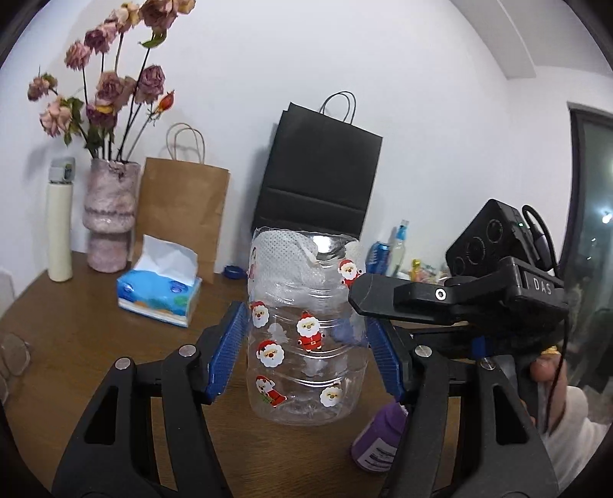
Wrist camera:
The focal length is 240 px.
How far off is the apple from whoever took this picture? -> Not visible
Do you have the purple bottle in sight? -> Yes
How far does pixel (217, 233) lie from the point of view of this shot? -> 0.514 m
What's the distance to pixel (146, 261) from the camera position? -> 0.356 m
